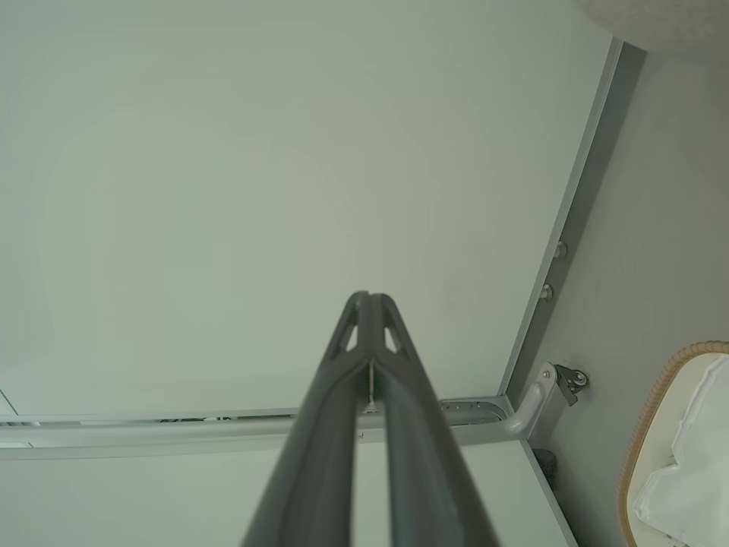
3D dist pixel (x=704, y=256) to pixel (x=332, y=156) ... 53 cm.
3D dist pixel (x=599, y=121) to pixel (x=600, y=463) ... 61 cm.
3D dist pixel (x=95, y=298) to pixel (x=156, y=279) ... 12 cm.
